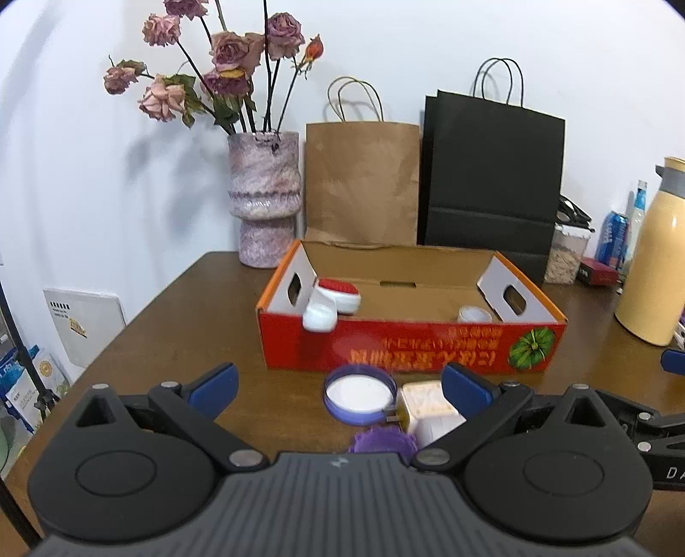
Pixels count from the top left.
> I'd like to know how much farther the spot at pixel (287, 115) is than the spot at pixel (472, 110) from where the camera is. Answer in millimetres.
116 mm
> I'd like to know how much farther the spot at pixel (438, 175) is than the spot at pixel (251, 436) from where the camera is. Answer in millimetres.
241 mm
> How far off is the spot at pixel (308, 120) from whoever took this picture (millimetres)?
556 mm
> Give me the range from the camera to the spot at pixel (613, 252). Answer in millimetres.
563 mm
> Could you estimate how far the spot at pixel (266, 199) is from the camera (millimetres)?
504 mm
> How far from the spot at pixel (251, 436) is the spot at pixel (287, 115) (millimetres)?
555 mm
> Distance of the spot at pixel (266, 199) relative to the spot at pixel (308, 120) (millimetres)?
192 mm
